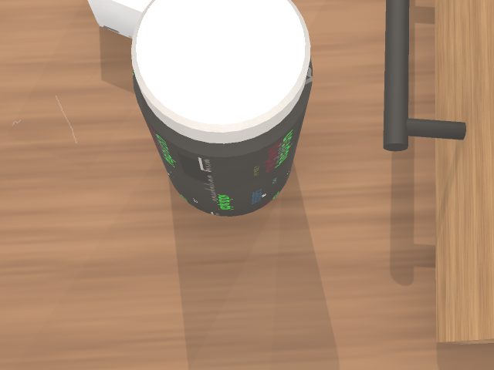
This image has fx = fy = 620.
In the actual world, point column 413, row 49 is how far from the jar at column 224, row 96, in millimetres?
178mm
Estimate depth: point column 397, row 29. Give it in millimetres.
283mm
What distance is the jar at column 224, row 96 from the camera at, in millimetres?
202mm
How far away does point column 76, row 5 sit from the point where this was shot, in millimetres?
349mm
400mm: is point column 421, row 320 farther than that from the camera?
no
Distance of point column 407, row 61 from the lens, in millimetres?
281mm
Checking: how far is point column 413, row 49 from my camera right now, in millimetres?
343mm
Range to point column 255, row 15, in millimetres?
210mm
